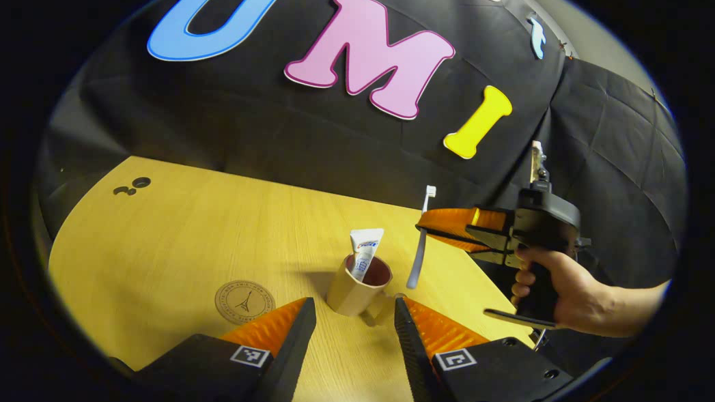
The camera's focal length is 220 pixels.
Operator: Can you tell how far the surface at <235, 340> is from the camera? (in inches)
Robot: 3.0 inches.
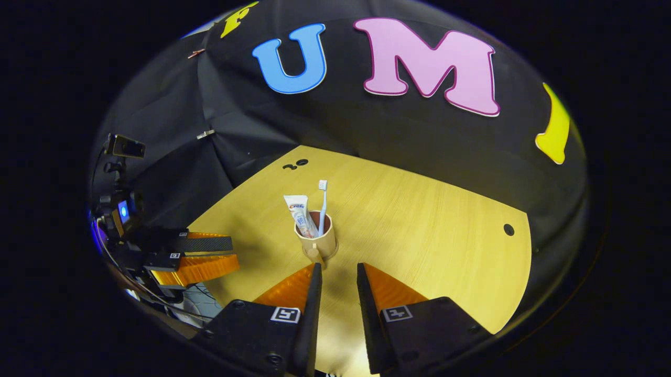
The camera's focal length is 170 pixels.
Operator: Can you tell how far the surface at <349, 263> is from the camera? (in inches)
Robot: 14.0 inches.
